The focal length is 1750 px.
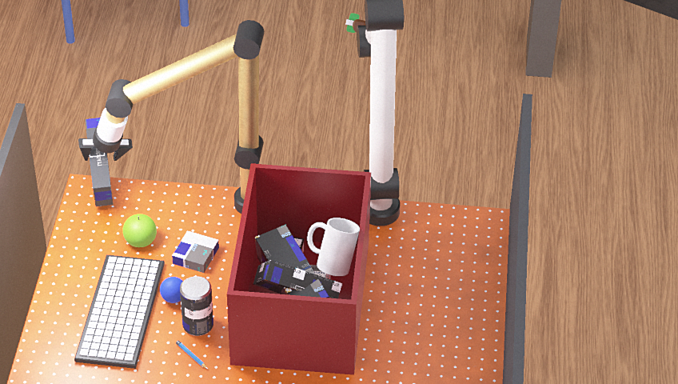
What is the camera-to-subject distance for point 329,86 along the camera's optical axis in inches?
219.75

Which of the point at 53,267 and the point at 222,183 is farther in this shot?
the point at 222,183

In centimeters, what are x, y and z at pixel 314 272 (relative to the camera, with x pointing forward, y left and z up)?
(371.6, 5.2, -17.1)

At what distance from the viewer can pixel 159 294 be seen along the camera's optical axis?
149.00 inches

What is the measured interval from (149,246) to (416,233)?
597mm

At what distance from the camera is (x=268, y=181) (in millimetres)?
3778

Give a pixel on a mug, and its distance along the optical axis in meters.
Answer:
(335, 246), 3.603 meters

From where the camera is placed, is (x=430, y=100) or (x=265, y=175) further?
(x=430, y=100)

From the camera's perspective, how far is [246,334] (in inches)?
140.61

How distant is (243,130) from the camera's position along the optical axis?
12.443 ft

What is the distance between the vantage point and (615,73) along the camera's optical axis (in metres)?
5.645

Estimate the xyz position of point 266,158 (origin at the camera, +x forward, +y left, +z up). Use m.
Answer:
(5.341, 0.221, 0.104)

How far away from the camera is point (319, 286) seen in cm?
359.7

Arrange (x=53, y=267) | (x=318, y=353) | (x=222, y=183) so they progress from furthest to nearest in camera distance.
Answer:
(x=222, y=183) → (x=53, y=267) → (x=318, y=353)

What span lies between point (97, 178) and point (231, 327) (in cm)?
54.3

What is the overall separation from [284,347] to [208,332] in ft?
0.657

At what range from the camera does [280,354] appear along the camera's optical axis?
360.8cm

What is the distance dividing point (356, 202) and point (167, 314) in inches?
18.67

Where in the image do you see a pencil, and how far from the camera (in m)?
(190, 354), 3.654 m
